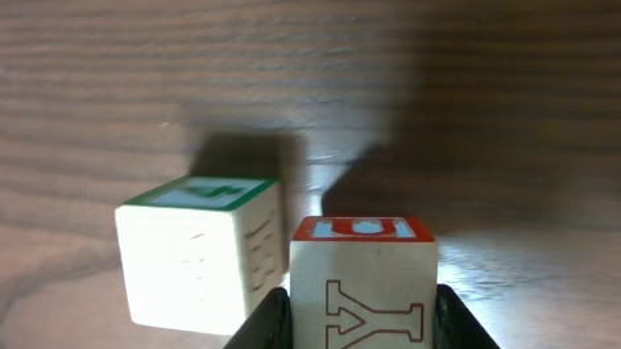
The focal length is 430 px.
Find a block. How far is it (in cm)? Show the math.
Location: (363, 257)
Edges: (292, 301), (434, 301)
Apparent size = 434 − 292 = 142 px
Real size ≈ 2.8 cm
Distance = focal length × real size ÷ apparent size = 430 × 2.8 ÷ 142 = 8.5 cm
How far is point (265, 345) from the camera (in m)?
0.070
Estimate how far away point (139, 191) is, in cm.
13.1
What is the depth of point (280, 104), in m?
0.115
